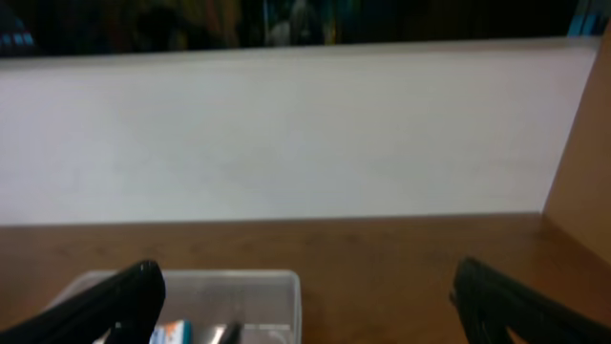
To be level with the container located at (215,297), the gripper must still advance 254 millimetres.
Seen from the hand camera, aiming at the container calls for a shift down.
